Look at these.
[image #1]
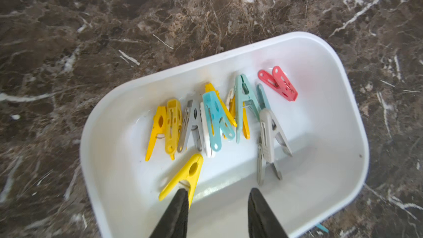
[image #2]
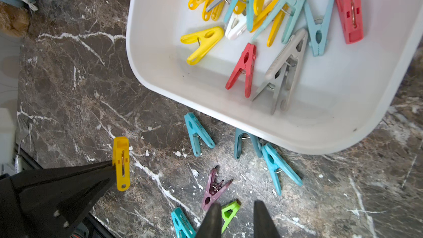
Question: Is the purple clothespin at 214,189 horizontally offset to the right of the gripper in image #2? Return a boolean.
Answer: false

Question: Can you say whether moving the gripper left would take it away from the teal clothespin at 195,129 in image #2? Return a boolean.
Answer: false

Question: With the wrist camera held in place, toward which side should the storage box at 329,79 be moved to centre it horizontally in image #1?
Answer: left

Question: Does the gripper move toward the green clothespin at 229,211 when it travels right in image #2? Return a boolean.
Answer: false

